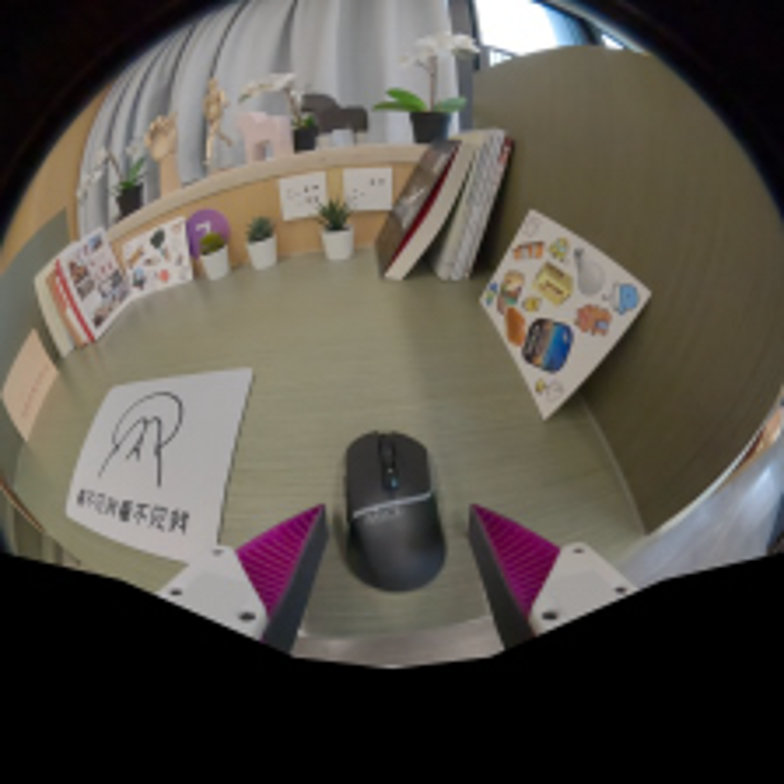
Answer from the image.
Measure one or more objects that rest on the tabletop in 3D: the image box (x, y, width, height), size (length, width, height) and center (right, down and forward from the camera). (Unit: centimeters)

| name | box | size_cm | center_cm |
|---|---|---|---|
| black computer mouse | [346, 434, 98, 158] | [10.0, 5.5, 4.0] | [0.0, 7.4, 18.1] |

